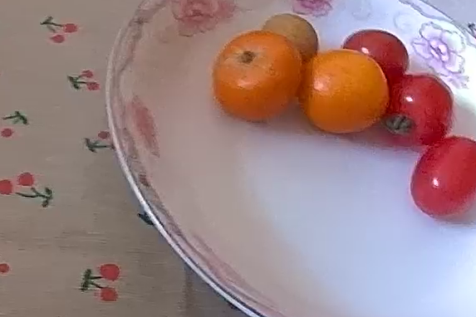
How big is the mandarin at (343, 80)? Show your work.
Actual size ≈ 3.2 cm
Edge pixels: (343, 49), (343, 133)
Size in the image = 133 - 49 = 84 px
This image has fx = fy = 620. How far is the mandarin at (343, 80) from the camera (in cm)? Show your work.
Depth = focal length × actual size / size in the image = 620 × 3.2 / 84 = 23.6 cm
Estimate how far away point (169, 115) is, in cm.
21.7
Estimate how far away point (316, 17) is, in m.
0.265
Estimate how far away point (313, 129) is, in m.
0.239
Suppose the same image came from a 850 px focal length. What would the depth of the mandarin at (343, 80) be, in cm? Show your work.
Depth = focal length × actual size / size in the image = 850 × 3.2 / 84 = 32.4 cm
